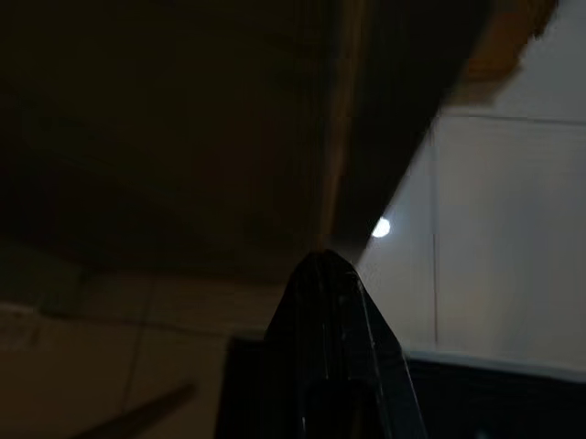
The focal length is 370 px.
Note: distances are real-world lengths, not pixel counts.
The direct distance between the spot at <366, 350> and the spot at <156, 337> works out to 83 centimeters.
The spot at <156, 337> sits 80 centimeters from the camera.
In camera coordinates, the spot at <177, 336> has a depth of 80 centimeters.
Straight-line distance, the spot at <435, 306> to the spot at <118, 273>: 71 centimeters.
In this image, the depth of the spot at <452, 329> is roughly 75 centimeters.
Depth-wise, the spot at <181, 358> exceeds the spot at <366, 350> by 71 centimeters.
